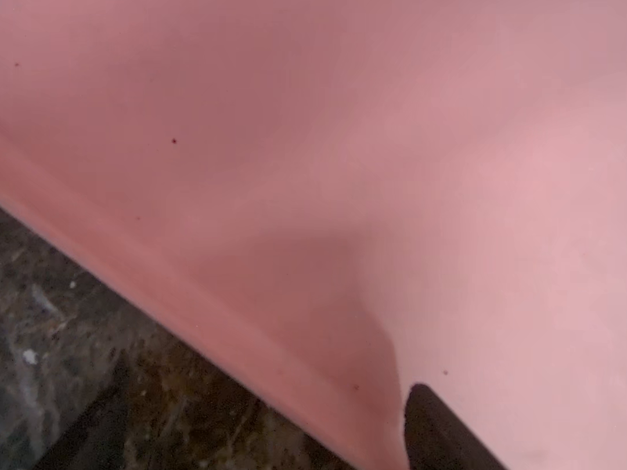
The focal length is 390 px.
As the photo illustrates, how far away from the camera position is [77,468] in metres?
0.071

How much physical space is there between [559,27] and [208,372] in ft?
0.434

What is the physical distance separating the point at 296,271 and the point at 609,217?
0.088 m

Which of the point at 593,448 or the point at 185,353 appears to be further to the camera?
the point at 593,448

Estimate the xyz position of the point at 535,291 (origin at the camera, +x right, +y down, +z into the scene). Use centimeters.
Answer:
(5.9, 1.3, 11.8)

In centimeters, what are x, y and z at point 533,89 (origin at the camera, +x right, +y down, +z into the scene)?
(6.1, -3.9, 11.6)

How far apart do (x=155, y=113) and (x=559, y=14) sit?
0.386 ft

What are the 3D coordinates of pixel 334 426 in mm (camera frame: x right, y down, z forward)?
(4, 43, 103)

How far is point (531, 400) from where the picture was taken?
4.68 inches

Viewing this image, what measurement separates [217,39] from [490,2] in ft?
0.257

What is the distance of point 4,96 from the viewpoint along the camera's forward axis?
87 millimetres

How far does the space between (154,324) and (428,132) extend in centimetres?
8.8

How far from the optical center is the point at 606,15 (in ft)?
0.391

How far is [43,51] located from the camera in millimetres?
90

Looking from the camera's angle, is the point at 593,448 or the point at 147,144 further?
the point at 593,448

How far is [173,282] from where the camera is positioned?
3.80 inches

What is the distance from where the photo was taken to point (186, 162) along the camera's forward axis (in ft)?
0.324

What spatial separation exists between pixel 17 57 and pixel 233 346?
89 mm

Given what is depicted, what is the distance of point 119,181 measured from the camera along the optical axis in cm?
9.4

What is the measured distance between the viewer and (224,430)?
0.104 meters
